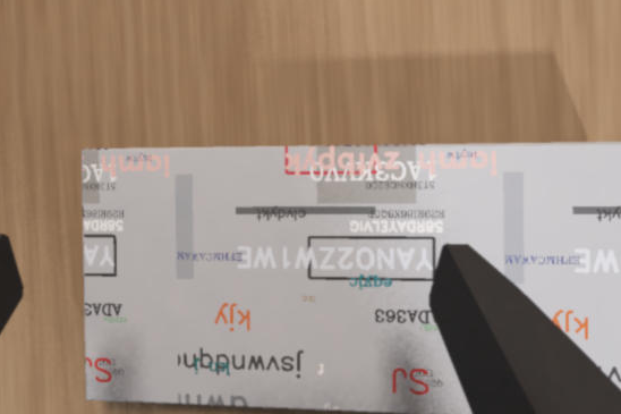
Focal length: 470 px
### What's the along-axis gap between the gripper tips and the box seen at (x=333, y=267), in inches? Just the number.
1.8

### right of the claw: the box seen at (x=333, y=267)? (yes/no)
yes

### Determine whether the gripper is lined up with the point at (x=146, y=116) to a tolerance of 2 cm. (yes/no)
no

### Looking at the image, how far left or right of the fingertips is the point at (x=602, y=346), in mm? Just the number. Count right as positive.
107

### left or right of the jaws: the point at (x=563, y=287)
right

